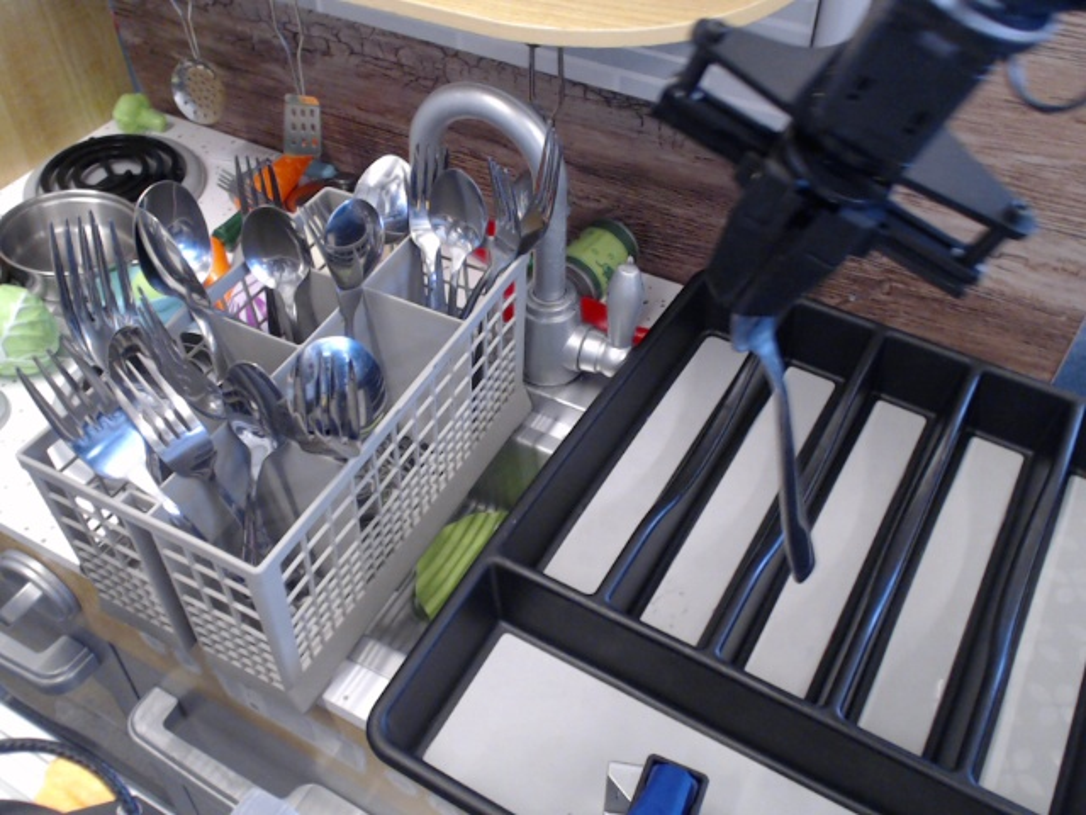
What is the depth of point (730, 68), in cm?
26.3
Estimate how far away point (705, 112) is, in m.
0.278
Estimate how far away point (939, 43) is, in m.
0.233
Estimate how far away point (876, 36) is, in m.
0.238
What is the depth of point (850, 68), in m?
0.246
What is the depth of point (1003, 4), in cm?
21.7
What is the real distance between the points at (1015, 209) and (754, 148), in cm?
6.9
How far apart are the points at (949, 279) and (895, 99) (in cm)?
5.9
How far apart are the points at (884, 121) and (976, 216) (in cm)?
3.6
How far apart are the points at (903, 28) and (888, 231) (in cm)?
6.1
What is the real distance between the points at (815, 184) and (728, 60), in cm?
4.2
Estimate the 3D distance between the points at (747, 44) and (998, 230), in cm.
8.0
